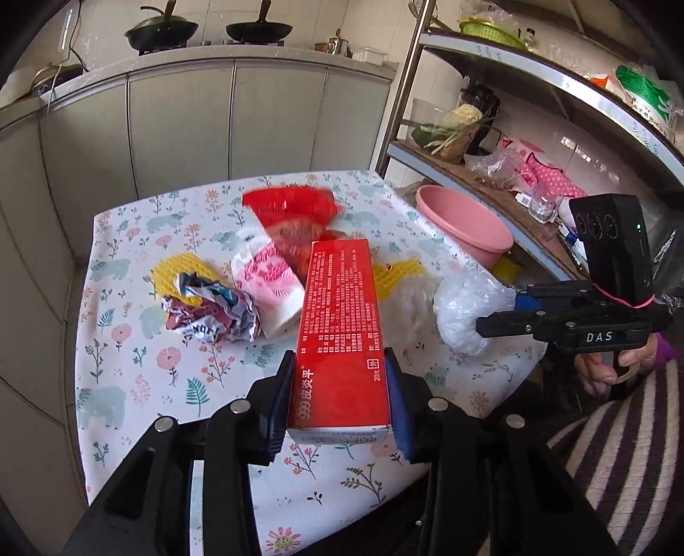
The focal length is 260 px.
The red medicine box lies at roughly 3.9 inches from the camera.
The true width of the red medicine box is 1.6 inches.
